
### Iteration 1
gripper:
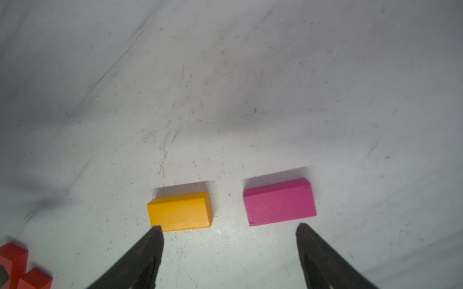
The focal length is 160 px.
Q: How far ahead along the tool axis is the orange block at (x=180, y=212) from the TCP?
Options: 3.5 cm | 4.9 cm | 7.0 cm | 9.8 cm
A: 4.9 cm
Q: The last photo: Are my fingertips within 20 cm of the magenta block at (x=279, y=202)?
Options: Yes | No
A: Yes

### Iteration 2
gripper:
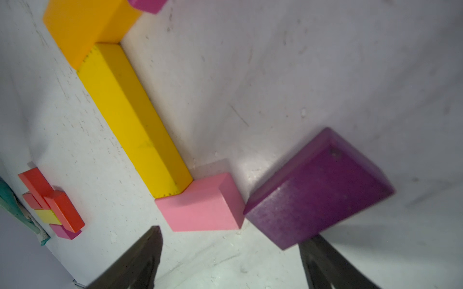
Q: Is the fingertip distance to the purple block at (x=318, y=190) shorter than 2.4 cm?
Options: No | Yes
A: No

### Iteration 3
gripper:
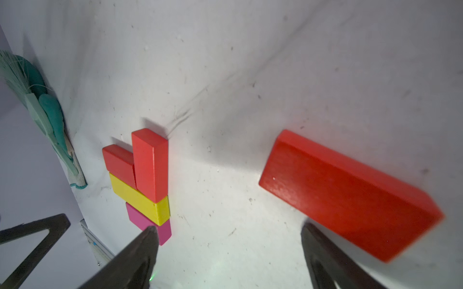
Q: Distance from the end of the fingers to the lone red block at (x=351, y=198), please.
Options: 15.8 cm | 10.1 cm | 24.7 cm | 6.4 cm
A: 6.4 cm

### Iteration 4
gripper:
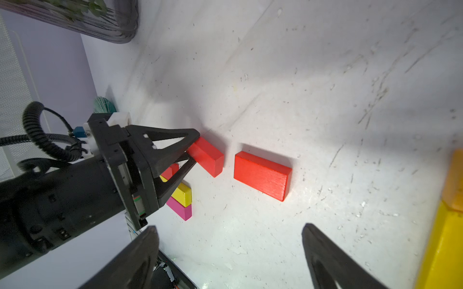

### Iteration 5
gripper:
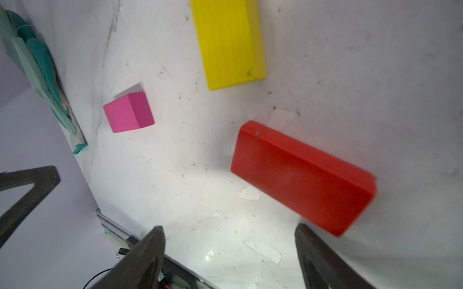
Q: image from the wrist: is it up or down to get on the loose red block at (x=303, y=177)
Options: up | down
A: up
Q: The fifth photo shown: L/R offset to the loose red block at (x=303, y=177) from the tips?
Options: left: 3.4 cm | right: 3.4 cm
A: right: 3.4 cm
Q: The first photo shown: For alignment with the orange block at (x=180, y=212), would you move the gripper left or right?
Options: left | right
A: left
